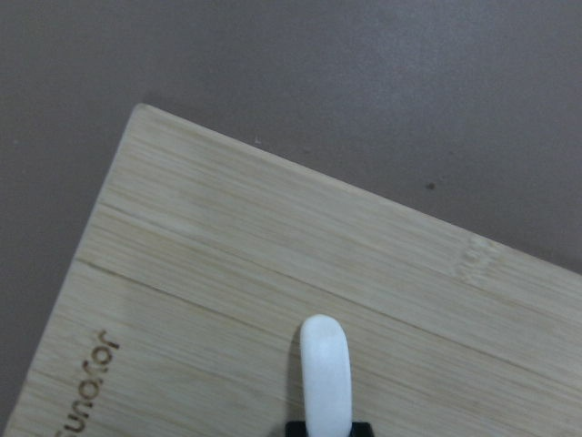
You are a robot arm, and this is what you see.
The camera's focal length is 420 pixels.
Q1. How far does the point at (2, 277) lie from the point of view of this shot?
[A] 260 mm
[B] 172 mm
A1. B

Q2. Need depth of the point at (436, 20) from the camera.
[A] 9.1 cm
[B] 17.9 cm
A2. B

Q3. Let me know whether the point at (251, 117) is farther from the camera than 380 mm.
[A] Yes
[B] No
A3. B

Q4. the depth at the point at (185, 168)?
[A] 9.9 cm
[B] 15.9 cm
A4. B

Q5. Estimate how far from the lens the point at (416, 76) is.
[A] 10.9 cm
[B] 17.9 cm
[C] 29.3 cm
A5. B

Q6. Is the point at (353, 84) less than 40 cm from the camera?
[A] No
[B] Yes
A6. B

